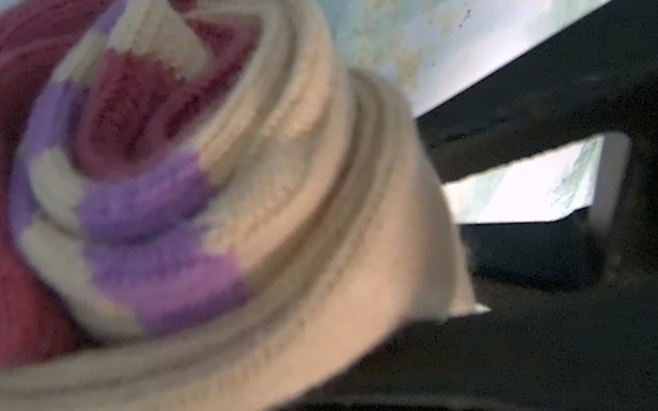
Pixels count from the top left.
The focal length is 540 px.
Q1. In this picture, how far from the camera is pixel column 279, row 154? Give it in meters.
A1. I'd estimate 0.061 m.

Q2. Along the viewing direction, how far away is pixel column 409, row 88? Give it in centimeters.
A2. Its depth is about 14.4 cm.

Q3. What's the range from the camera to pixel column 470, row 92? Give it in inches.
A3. I'd say 3.6 in.

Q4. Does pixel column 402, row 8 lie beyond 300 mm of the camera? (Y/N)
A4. N

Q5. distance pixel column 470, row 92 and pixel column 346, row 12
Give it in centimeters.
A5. 4.0 cm

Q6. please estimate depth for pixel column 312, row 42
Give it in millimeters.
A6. I'd say 66 mm.

